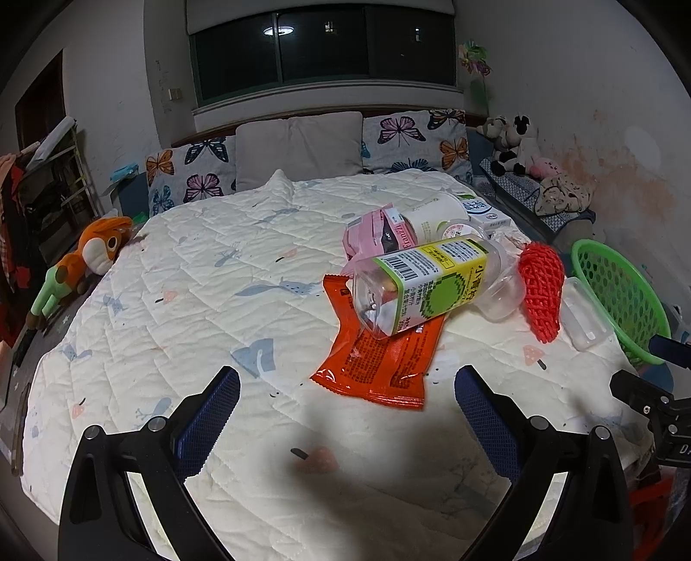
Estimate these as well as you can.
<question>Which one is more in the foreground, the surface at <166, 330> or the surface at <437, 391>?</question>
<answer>the surface at <437, 391></answer>
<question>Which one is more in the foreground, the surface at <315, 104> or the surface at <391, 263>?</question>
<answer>the surface at <391, 263></answer>
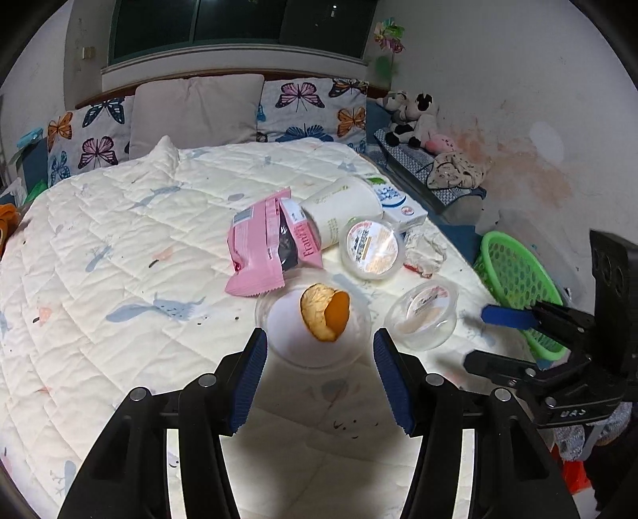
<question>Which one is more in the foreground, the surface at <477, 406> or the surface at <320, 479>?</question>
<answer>the surface at <477, 406></answer>
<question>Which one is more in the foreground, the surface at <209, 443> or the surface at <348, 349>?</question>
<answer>the surface at <209, 443></answer>
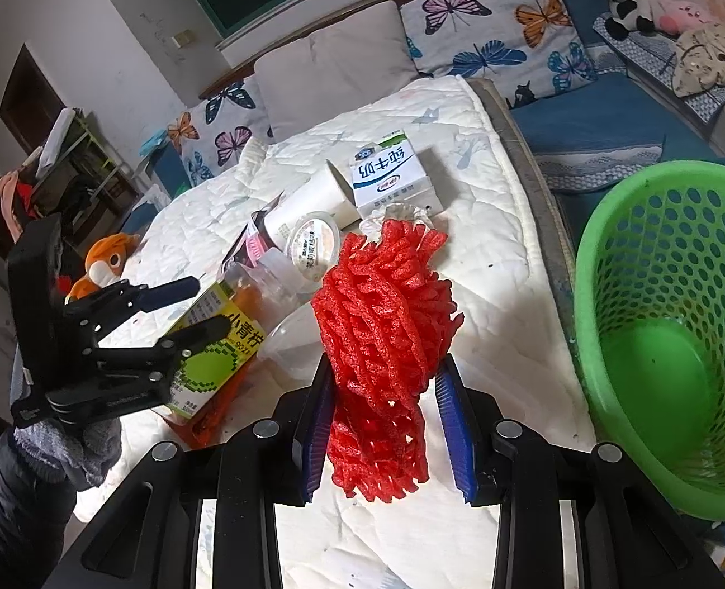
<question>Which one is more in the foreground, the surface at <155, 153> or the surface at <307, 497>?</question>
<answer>the surface at <307, 497></answer>
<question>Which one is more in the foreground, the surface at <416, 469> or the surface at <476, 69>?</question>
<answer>the surface at <416, 469></answer>
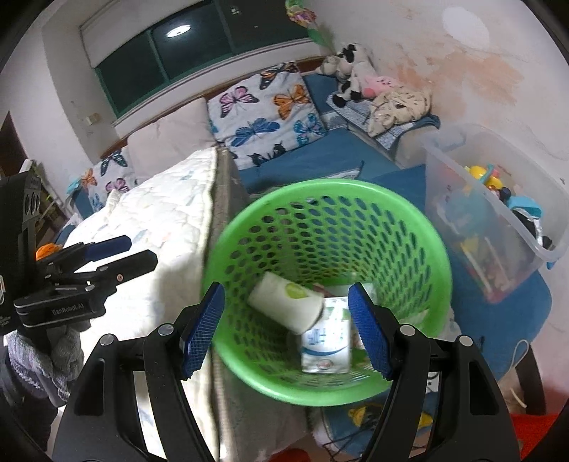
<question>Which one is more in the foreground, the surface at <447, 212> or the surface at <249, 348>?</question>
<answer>the surface at <249, 348></answer>
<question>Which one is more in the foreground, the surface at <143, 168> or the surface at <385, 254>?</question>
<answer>the surface at <385, 254></answer>
